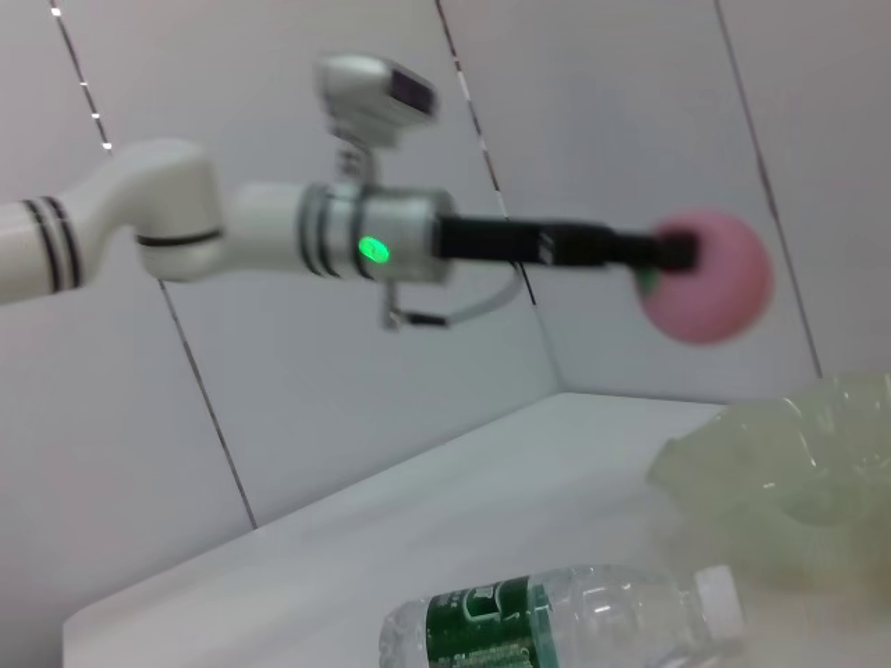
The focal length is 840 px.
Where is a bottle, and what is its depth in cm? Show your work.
Pixel: (579, 615)
Edges: (389, 616), (741, 616)
Apparent size = 741 − 389 = 352 px
Actual size ≈ 17.4 cm
Distance from the camera = focal length × actual size ÷ apparent size = 840 × 17.4 ÷ 352 = 41.5 cm
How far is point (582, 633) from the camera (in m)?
0.394
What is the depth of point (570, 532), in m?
0.631
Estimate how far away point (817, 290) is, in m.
0.661
